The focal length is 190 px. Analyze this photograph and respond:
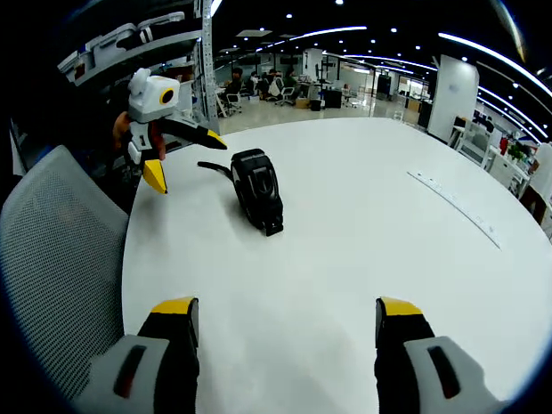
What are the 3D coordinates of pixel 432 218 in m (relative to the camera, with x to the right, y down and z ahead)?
(0.273, 0.018, 0.248)

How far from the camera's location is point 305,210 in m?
0.273

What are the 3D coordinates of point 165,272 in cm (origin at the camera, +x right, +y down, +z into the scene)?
(-13.8, 8.0, 19.5)

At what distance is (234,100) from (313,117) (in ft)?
6.904

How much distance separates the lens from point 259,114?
3.941 meters

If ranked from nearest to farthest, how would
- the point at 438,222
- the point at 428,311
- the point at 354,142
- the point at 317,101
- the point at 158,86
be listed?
1. the point at 428,311
2. the point at 158,86
3. the point at 438,222
4. the point at 354,142
5. the point at 317,101

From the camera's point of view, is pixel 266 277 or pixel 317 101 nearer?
pixel 266 277

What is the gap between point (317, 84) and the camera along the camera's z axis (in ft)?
13.450

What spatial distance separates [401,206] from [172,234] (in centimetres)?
37.1

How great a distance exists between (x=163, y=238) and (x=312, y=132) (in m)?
0.516

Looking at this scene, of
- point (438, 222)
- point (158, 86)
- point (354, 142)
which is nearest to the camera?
point (158, 86)

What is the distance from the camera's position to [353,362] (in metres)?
0.115

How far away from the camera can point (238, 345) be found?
136 mm

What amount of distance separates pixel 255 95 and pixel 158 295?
615.4cm

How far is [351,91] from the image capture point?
15.381ft

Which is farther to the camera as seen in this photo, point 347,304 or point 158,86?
point 158,86

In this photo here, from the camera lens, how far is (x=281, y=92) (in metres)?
4.537

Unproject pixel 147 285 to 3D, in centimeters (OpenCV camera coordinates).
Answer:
(-16.0, 9.5, 17.9)

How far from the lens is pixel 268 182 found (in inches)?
8.84

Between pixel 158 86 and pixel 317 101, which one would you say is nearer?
pixel 158 86

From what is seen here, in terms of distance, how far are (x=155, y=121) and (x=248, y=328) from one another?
328mm

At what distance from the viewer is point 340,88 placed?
430.3 cm

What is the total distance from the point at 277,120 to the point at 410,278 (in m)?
3.684
